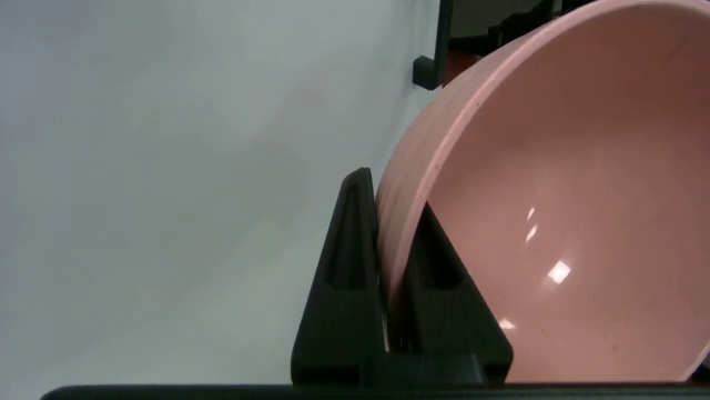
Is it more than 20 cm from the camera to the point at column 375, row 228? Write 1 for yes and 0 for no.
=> 0
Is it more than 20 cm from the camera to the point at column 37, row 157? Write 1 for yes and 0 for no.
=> 0
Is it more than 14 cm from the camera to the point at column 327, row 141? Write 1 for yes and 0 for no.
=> 1
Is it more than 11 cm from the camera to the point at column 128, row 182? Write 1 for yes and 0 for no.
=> 1
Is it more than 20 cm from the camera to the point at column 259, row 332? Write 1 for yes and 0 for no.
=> 1
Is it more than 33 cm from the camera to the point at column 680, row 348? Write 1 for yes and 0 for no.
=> 0
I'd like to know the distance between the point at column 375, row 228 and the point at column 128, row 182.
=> 13.4 cm
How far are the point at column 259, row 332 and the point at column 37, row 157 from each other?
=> 23.5 cm
